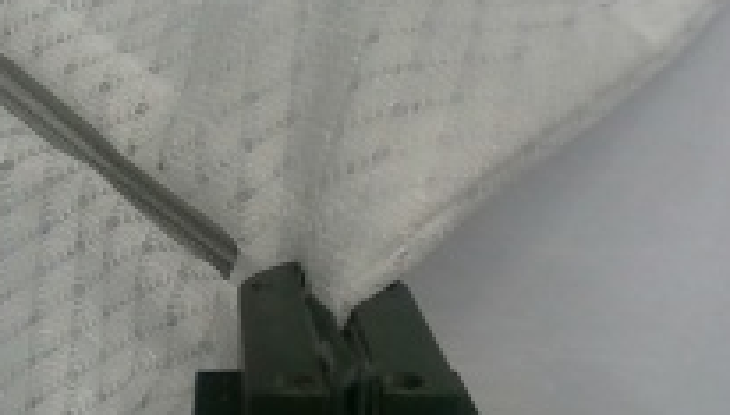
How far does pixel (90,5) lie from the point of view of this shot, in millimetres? around 145mm
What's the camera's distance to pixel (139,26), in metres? around 0.144m
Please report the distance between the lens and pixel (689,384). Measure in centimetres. around 14.0cm
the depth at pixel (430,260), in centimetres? around 14.5cm
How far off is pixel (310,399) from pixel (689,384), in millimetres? around 91mm
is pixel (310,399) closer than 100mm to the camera yes
